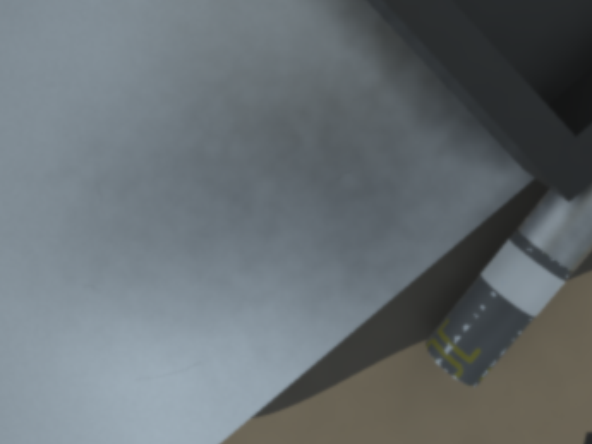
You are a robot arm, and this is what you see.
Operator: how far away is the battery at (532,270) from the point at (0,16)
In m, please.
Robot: ~0.092 meters
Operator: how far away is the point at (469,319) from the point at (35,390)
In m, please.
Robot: ~0.077 meters
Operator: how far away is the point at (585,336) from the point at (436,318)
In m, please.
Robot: ~0.025 meters
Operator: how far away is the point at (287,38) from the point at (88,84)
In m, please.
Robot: ~0.033 meters
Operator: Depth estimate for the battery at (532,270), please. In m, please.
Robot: I'd estimate 0.112 meters.
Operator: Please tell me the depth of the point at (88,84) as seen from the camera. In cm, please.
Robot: I'd say 11.5 centimeters.
